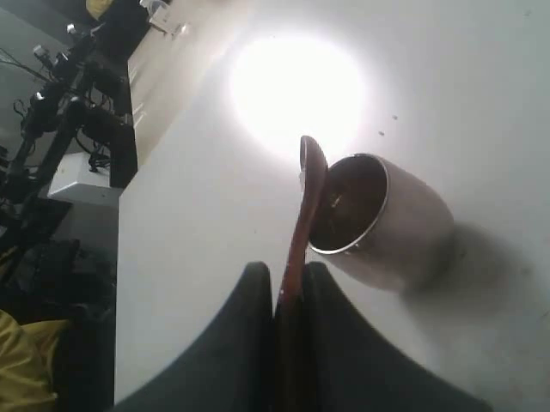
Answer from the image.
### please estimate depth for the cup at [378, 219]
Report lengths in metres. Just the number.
0.219

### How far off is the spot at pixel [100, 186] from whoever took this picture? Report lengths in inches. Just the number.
60.0

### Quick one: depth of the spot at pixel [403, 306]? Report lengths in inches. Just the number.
10.6

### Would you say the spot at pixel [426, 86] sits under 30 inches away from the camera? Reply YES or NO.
YES.

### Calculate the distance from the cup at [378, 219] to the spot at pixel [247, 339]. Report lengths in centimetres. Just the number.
15.1

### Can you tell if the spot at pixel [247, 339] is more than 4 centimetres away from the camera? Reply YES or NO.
YES.

